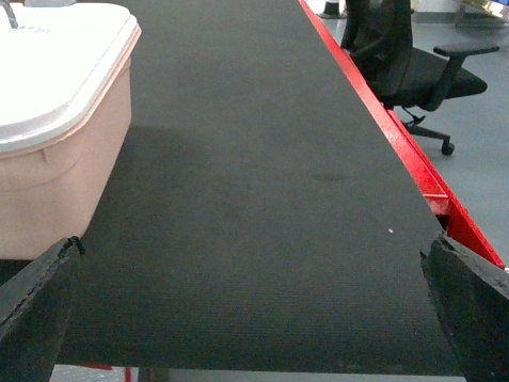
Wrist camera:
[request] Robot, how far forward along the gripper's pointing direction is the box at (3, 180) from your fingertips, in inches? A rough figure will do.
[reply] 7 in
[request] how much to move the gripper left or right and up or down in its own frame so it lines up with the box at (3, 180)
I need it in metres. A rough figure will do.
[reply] left: 0.16 m / down: 0.10 m
